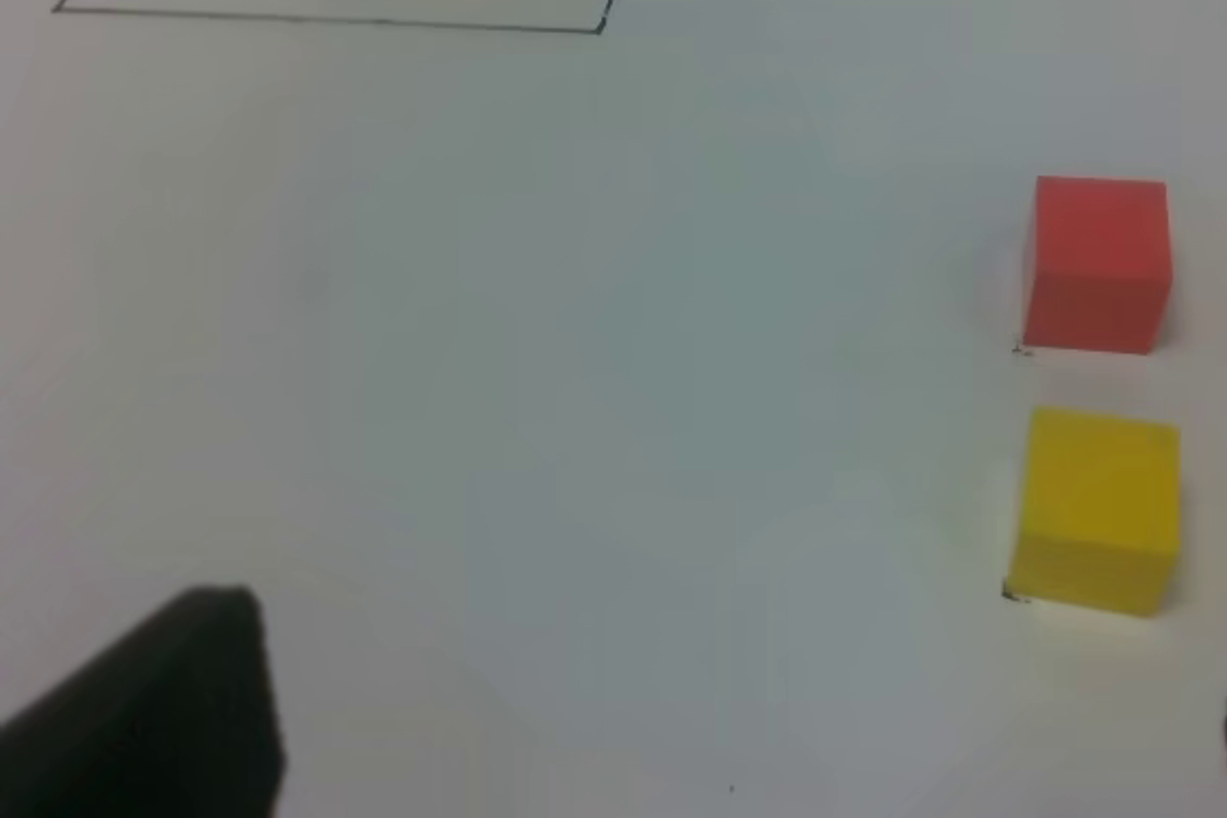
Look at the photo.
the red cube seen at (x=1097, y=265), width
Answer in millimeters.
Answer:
41 mm
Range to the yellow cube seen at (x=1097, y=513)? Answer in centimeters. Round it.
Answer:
35 cm
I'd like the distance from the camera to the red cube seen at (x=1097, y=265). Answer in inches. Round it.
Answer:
16 in
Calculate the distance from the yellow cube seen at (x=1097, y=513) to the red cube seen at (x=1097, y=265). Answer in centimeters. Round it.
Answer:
9 cm
